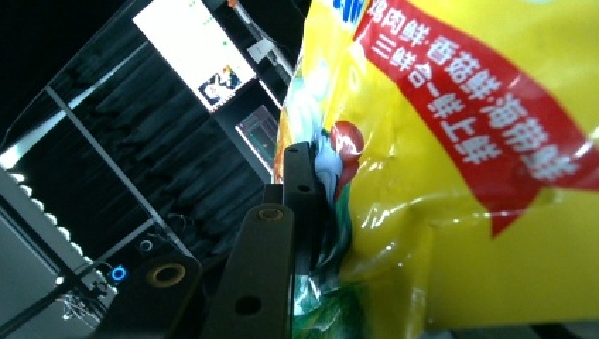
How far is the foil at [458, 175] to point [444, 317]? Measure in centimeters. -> 3.0
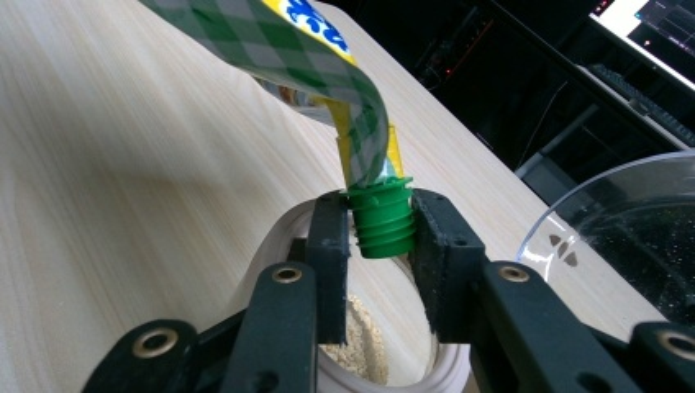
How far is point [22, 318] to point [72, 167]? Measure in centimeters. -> 8.6
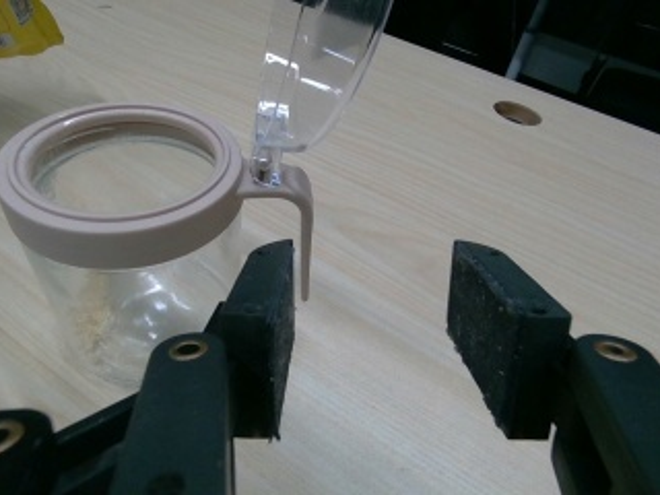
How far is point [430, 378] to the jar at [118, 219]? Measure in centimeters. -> 15.9
